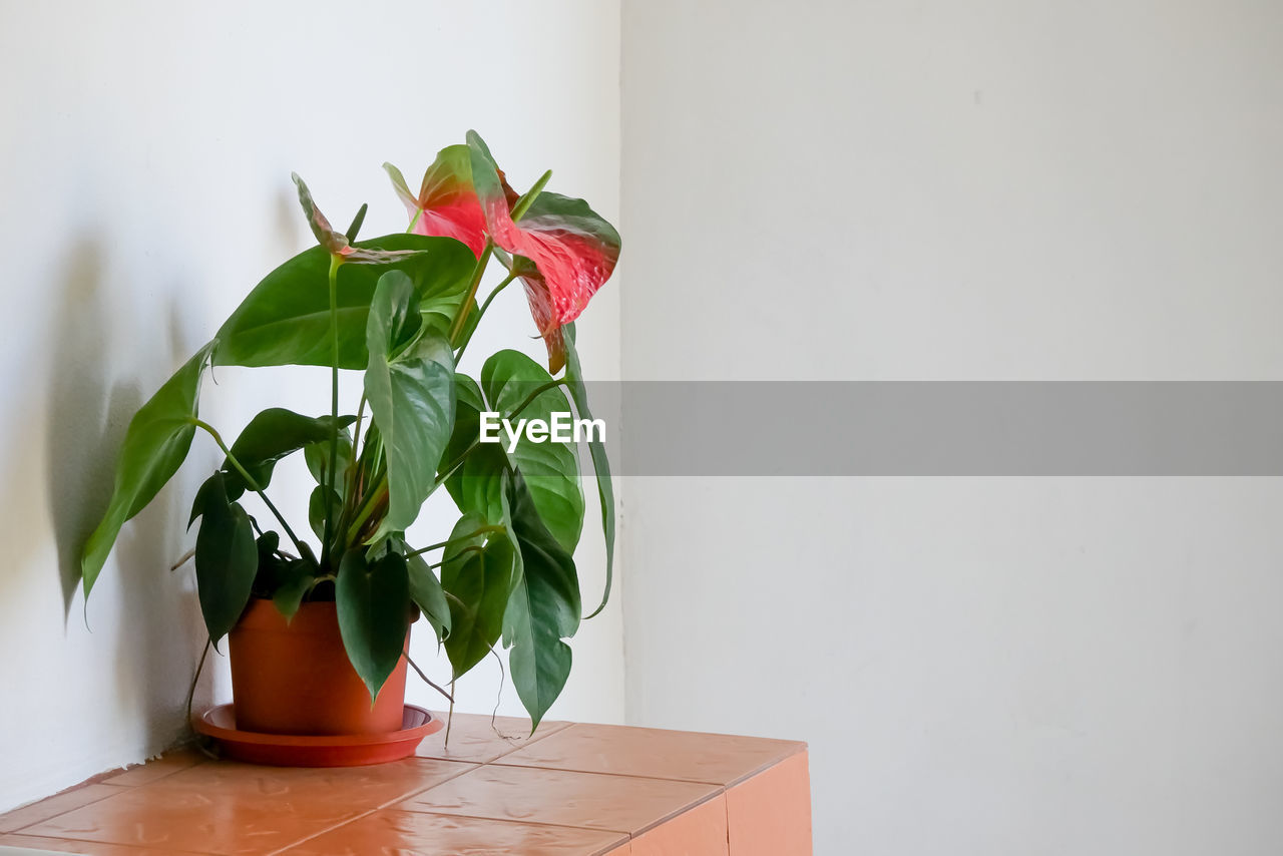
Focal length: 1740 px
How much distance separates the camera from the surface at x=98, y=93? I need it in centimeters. 123.6 cm
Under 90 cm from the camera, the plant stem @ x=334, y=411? no
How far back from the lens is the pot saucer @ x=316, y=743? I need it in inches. 47.7 in
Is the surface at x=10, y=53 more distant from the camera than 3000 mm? no
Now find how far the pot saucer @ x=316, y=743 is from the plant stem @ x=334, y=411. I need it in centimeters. 23.1 cm
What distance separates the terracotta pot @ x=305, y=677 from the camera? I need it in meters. 1.220 m
